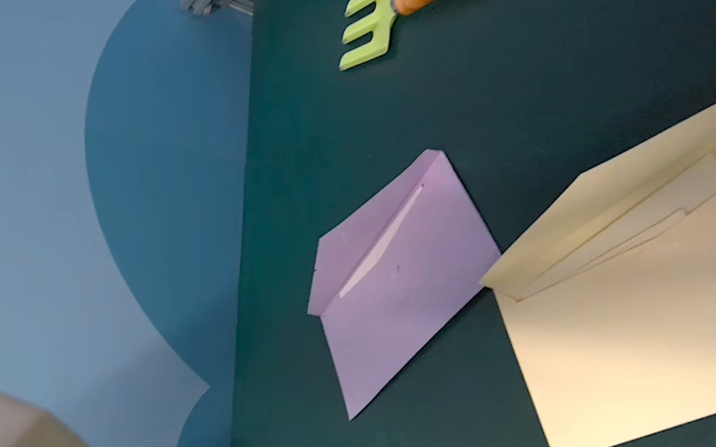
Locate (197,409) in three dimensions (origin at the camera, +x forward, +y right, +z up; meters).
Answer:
(0.660, -0.220, -0.240)

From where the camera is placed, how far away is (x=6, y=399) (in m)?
0.11

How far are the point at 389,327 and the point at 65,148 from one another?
0.47m

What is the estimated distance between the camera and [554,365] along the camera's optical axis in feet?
0.96

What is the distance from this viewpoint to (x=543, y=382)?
295 mm

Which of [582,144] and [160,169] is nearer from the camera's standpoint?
[582,144]

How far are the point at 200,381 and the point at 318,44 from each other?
0.44 meters

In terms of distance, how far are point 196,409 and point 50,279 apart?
0.24m

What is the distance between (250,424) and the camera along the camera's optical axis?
24.81 inches

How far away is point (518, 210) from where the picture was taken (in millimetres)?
331

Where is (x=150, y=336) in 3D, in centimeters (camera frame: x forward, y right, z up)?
(64.3, -27.2, -14.0)

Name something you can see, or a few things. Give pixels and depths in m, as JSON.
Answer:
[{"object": "lilac envelope", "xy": [394, 287], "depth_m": 0.425}]

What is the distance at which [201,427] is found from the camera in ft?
2.15

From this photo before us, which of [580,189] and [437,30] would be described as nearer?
[580,189]

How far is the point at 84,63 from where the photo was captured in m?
0.66

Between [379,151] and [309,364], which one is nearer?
[379,151]

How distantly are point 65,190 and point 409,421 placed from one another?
0.50m

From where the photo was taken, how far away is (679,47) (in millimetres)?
263
